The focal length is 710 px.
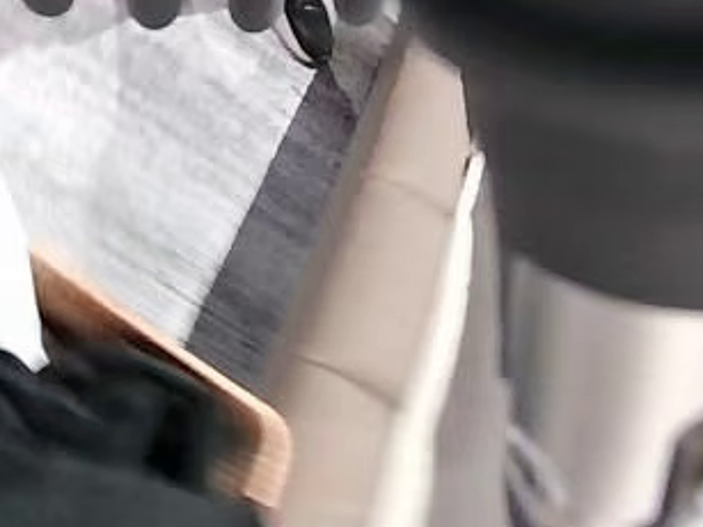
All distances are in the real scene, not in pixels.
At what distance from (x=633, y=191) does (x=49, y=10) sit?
0.449ft

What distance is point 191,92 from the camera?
952 millimetres

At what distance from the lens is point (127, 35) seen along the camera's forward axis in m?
0.94

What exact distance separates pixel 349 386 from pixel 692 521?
501 millimetres

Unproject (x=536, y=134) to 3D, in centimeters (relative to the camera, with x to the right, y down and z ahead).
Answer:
(1.7, -1.2, 6.9)

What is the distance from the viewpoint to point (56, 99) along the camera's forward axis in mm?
826

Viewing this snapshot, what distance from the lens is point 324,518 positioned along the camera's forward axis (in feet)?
1.68

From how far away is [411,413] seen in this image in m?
0.60

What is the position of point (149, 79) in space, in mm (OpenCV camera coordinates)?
(-271, -250, 924)

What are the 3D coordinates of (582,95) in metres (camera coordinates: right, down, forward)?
(0.019, -0.014, 0.064)

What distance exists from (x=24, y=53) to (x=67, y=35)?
0.234 feet

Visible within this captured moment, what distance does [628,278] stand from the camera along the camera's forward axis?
0.07 metres

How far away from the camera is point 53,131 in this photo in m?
0.81

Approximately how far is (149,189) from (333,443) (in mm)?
439

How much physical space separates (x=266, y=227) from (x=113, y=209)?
0.20 meters

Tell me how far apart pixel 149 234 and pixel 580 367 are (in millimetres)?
782

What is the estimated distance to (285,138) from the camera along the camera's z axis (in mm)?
999

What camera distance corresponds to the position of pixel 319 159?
100.5 cm
